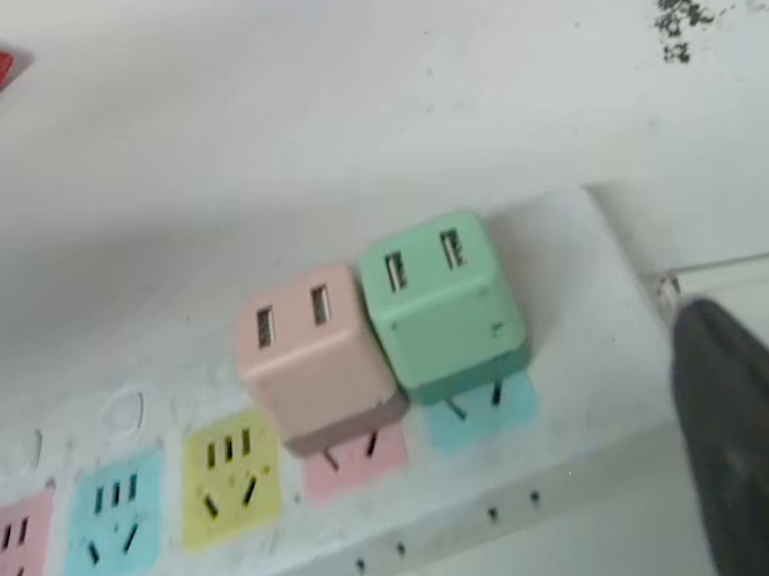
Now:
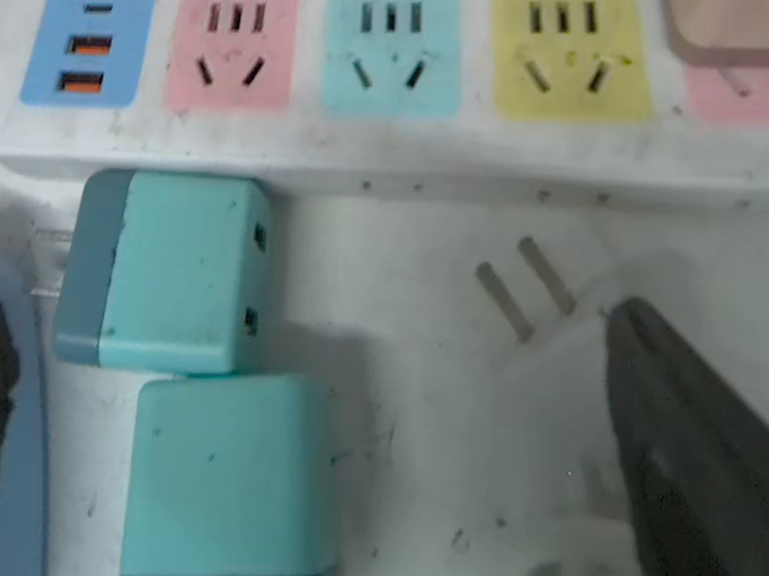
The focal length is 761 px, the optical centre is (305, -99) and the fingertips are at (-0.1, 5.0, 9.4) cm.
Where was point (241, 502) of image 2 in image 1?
out of view
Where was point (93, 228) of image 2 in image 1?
out of view
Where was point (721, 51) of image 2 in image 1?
[302, 440]
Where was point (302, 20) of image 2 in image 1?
[54, 520]
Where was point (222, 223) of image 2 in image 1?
out of view
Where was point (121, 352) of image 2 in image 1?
out of view
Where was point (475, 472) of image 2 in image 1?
out of view
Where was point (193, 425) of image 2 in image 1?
out of view
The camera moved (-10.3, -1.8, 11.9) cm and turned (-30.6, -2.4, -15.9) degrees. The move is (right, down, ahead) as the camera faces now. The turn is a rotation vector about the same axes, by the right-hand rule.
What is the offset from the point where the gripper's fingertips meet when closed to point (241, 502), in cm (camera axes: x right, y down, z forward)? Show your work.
In image 1: out of view, so can't triangulate
Estimated depth ≈ 15.4 cm
Right of the camera ≈ -1.3 cm
Down from the camera ≈ 11.4 cm
Offset = (right, down, depth) - fingertips = (-1.3, 11.4, 15.4) - (-0.1, 5.0, 9.4) = (-1.2, 6.4, 6.0) cm
Would closing now pinch that exact spot? no
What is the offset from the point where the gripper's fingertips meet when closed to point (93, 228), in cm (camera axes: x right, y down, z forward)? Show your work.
In image 1: out of view, so can't triangulate
Estimated depth ≈ 19.0 cm
Right of the camera ≈ -5.3 cm
Down from the camera ≈ 7.6 cm
Offset = (right, down, depth) - fingertips = (-5.3, 7.6, 19.0) - (-0.1, 5.0, 9.4) = (-5.2, 2.6, 9.6) cm
Would closing now pinch that exact spot? no
